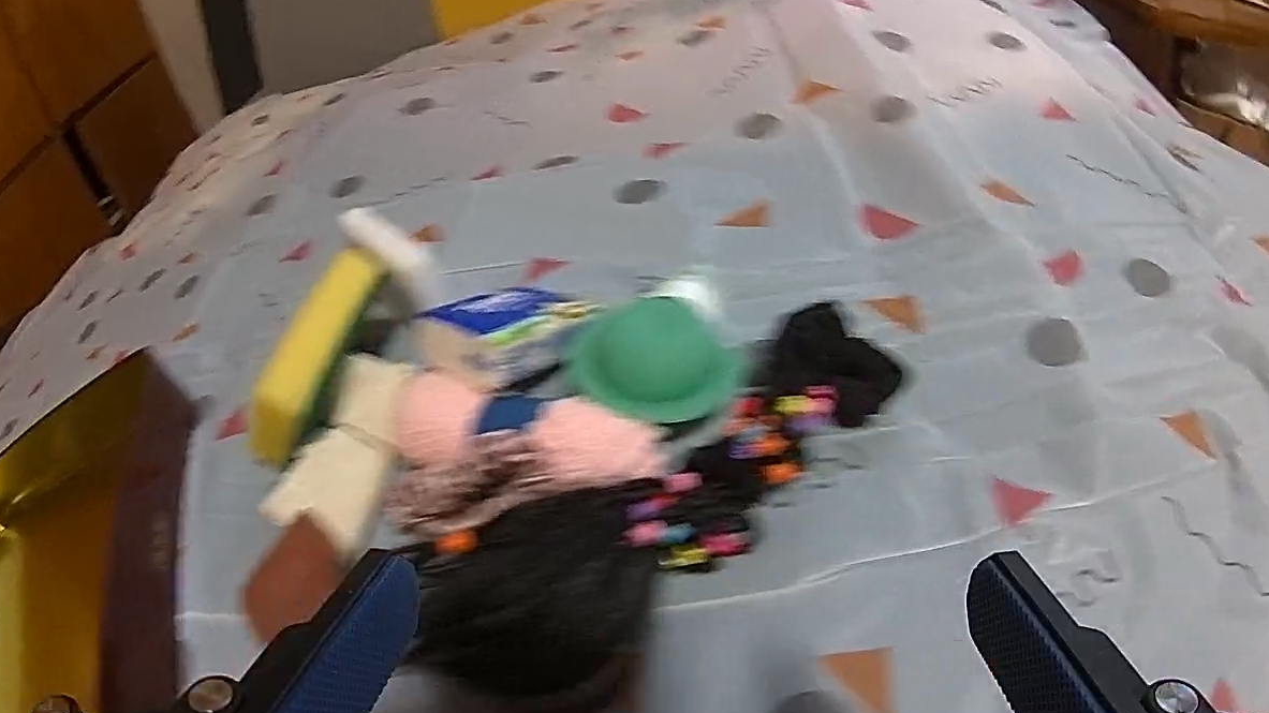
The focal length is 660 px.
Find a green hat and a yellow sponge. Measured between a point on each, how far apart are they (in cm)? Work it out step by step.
Green hat: at (645, 359), depth: about 27.8 cm
Yellow sponge: at (288, 398), depth: about 25.8 cm
Gap across the image: about 16.3 cm
Depth gap = 27.8 - 25.8 = 2.0 cm
Distance = sqrt(gap across the image^2 + depth gap^2) = sqrt(16.3^2 + 2.0^2) = 16.4 cm
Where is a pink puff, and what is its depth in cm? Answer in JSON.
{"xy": [437, 407], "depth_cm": 27.2}
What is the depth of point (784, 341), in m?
0.265
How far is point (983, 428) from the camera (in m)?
0.264
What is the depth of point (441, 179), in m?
0.510
